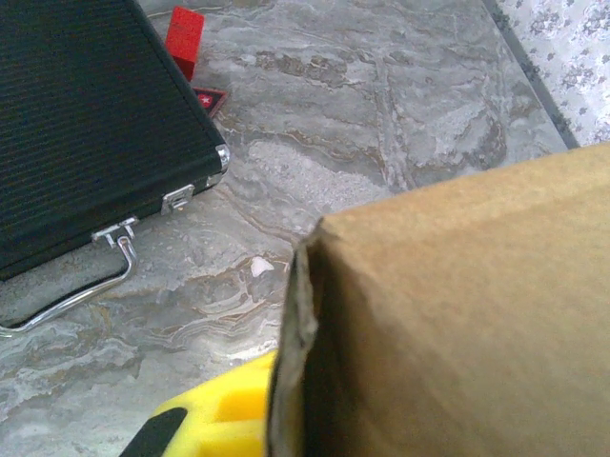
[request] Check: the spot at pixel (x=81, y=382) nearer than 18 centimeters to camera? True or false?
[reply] false
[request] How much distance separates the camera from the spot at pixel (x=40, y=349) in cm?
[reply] 26.6 centimeters
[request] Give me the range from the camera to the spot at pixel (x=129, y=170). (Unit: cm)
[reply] 26.5 centimeters
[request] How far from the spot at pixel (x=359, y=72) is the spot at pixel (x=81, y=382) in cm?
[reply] 44.3 centimeters
